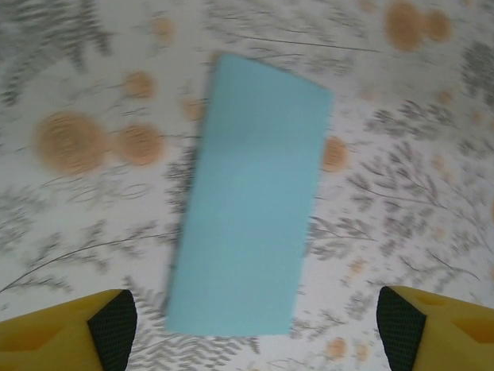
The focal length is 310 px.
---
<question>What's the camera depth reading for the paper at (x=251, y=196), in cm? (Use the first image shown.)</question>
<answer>Somewhere near 22.9 cm.</answer>
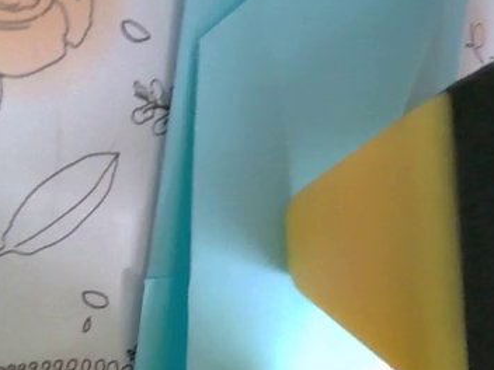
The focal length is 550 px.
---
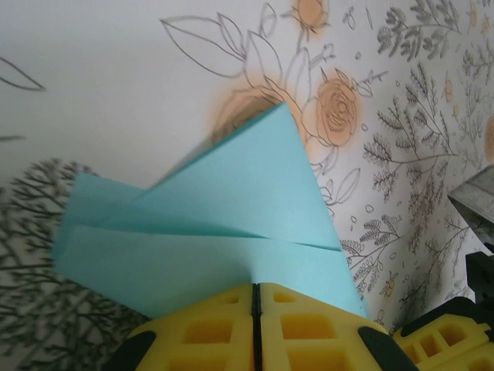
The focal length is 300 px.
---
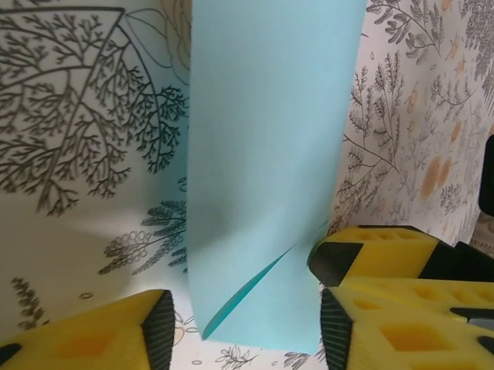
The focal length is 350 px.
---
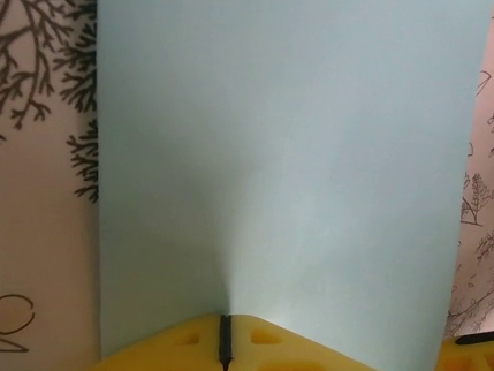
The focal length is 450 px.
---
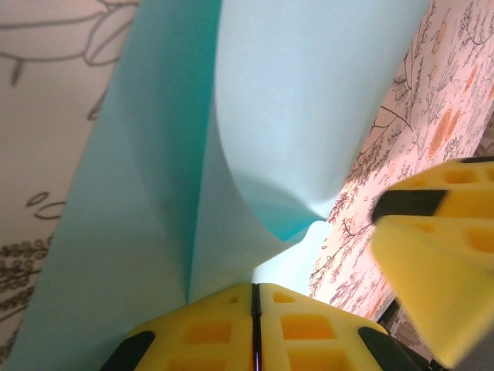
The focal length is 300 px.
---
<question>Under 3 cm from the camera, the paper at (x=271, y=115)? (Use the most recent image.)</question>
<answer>No.</answer>
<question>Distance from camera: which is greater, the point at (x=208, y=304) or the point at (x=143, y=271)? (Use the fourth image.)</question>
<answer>The point at (x=208, y=304) is further.</answer>
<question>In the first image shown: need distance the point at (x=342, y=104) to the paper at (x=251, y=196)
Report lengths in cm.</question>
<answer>roughly 11.0 cm</answer>
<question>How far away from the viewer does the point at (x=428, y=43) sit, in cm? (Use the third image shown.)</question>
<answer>16.8 cm from the camera.</answer>
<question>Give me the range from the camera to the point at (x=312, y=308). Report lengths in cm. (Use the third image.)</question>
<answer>Roughly 7.3 cm.</answer>
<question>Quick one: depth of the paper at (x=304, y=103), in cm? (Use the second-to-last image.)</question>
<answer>The depth is 7.9 cm.</answer>
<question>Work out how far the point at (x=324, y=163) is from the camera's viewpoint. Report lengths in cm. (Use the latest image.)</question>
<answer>Somewhere near 10.2 cm.</answer>
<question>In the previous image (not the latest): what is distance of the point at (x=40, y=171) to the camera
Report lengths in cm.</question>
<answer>5.8 cm from the camera.</answer>
